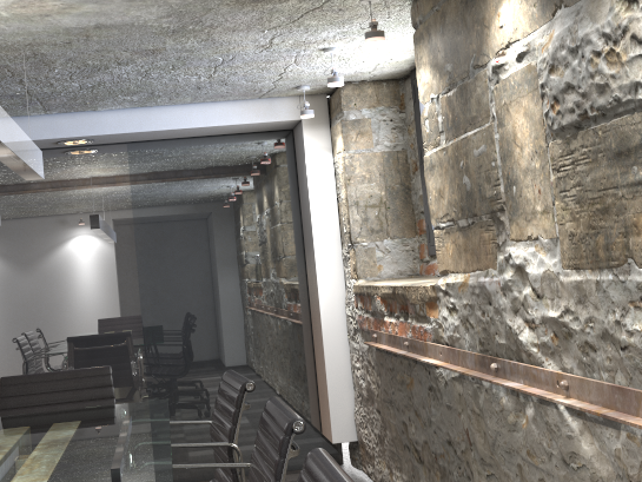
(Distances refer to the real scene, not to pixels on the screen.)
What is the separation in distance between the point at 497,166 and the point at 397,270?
8.19ft

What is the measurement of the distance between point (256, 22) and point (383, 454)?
7.60 feet

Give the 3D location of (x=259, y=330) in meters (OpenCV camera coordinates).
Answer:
(-0.36, 0.53, 6.19)

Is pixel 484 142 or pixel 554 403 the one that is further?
pixel 484 142

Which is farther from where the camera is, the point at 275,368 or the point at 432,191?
the point at 275,368

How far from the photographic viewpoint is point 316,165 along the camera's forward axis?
589cm

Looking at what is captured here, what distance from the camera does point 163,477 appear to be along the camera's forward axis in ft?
8.25

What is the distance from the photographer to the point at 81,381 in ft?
14.6

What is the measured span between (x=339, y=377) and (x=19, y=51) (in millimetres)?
2655

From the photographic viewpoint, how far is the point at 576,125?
2543 millimetres

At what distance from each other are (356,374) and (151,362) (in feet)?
4.06

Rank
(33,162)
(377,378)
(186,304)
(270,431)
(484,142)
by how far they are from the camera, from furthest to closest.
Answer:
(186,304) > (377,378) > (33,162) > (484,142) > (270,431)

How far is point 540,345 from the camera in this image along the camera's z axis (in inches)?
115

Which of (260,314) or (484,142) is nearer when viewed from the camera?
(484,142)

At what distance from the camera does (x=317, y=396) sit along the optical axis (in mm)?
6221

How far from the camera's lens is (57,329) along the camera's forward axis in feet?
19.8

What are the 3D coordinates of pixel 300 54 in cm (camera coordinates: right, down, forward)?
(-9, -85, 477)

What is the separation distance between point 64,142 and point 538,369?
12.1 ft

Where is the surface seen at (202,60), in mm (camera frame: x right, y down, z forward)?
(-537, -813, 4670)

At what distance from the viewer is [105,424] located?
3.56 metres

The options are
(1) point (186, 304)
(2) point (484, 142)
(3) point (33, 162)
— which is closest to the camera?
(2) point (484, 142)

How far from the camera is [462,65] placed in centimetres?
340

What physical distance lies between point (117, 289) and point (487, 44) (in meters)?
3.51
